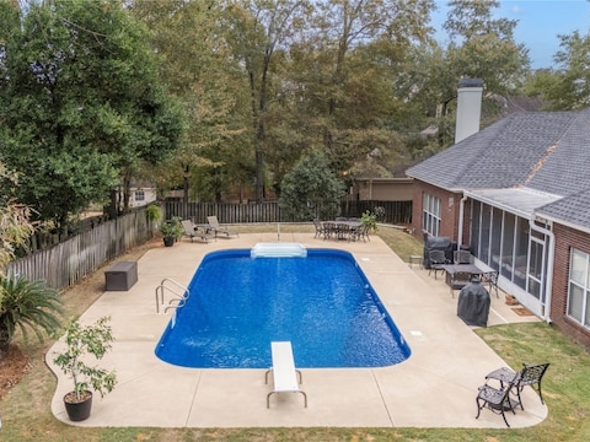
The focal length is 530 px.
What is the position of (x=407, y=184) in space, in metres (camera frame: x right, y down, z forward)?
(6.68, -2.16, 31.78)

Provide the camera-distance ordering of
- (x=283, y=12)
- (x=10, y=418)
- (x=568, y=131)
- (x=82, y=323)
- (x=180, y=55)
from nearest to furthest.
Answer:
(x=10, y=418), (x=82, y=323), (x=568, y=131), (x=180, y=55), (x=283, y=12)

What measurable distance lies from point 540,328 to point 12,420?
10.0m

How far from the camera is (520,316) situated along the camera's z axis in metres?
12.4

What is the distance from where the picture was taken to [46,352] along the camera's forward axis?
9630mm

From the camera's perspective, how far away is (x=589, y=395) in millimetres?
8171

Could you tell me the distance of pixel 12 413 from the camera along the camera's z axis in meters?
7.32

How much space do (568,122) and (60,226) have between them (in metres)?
17.3

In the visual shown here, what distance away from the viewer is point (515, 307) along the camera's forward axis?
13005 millimetres

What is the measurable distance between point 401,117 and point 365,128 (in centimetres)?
402

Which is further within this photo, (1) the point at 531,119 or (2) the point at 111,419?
(1) the point at 531,119

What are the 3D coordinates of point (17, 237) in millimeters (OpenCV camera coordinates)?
(-2688, 161, 5061)

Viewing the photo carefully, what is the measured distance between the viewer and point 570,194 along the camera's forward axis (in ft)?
39.9

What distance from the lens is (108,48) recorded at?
44.7 ft

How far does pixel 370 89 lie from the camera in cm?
2831

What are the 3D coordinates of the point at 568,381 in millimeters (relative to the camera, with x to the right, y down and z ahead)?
(4431, 2602, 8741)

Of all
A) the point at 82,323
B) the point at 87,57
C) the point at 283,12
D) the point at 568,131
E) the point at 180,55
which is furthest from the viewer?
the point at 283,12

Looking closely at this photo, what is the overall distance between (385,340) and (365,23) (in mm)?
20694

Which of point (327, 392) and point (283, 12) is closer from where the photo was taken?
point (327, 392)

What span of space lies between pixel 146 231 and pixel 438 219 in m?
11.7

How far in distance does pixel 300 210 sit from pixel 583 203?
1555cm

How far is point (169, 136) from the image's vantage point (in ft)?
52.6

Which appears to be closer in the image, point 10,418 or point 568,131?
point 10,418
